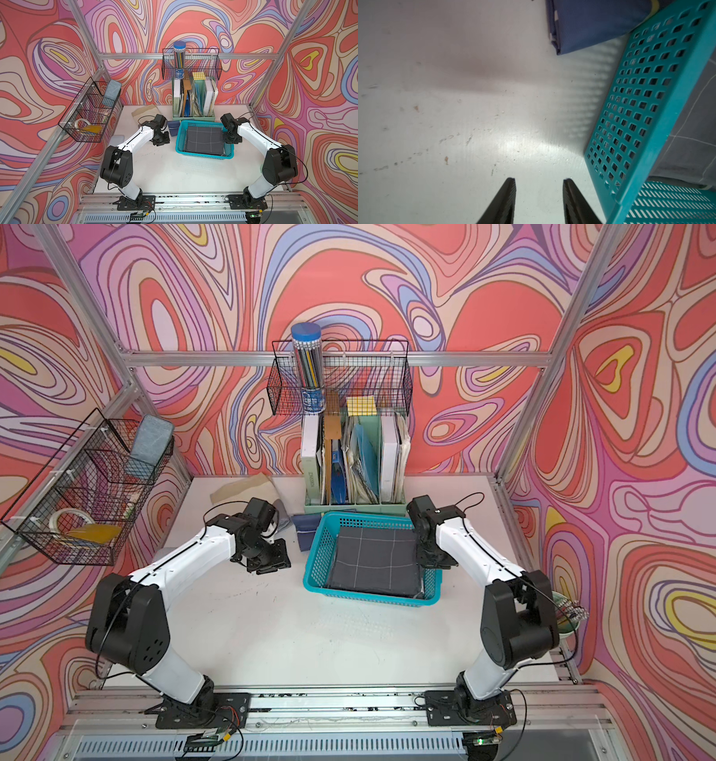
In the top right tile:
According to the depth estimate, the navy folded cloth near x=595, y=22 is 5.6 in from the camera.
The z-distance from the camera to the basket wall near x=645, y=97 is 5.0 in.
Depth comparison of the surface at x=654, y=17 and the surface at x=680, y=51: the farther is the surface at x=654, y=17.
